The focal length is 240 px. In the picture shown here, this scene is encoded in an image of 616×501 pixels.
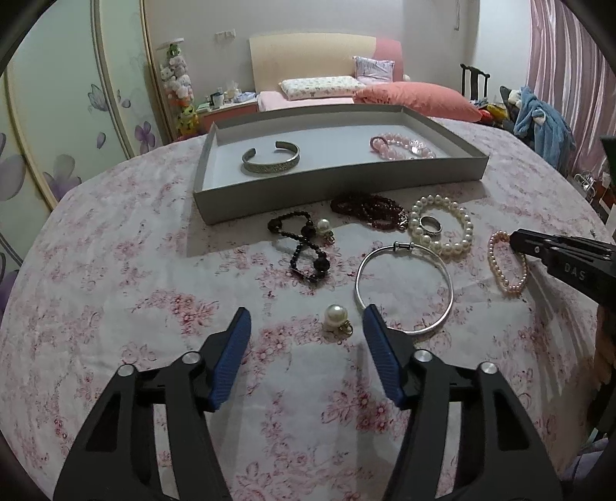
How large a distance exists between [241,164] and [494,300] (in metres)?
0.29

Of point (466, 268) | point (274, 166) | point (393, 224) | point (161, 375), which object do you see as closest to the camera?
point (161, 375)

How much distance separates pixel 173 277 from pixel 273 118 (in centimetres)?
27.8

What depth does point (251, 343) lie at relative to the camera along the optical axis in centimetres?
12.6

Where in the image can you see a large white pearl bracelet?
(442,227)

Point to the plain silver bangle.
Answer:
[404, 287]

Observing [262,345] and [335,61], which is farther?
[335,61]

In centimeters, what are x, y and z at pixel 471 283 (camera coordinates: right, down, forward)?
(12.0, 2.4, 14.3)

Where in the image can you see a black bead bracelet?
(304, 246)

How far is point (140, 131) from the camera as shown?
1.23m

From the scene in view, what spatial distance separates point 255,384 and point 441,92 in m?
1.58

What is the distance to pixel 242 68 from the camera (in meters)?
1.58

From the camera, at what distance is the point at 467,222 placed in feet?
0.58

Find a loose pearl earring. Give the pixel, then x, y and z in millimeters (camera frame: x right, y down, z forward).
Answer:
(335, 313), at (16, 35, 129)

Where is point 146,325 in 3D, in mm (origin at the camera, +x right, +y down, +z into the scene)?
(-111, 52, 131)

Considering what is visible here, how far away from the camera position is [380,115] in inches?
13.72

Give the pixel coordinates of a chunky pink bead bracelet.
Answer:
[402, 148]

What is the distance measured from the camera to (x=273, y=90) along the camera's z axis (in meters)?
1.75

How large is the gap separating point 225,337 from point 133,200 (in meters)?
0.26

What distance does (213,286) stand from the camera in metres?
0.15

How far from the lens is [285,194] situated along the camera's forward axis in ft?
0.62

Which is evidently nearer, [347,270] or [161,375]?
[161,375]

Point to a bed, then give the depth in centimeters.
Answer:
(385, 96), 102.0 centimeters
